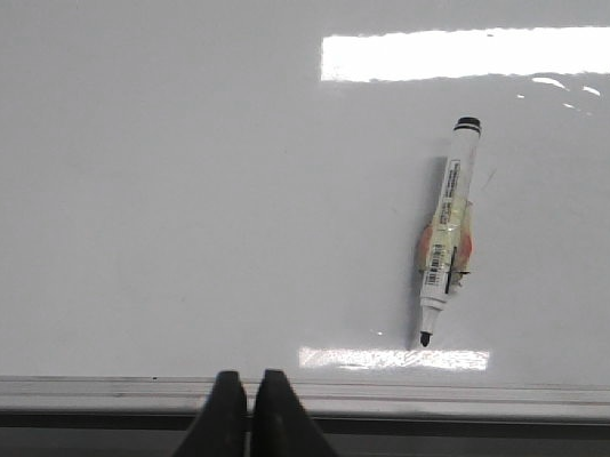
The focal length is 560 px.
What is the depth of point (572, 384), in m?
0.32
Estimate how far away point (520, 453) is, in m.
0.33
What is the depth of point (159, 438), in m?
0.32
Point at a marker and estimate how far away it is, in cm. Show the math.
Position in the image: (447, 234)
Edge pixels: (440, 311), (456, 124)
Size in the image = sqrt((456 - 440)^2 + (311 - 124)^2) = 188 px
Actual size ≈ 11.2 cm
Depth = focal length * actual size / size in the image = 560 * 11.2 / 188 = 33.4 cm
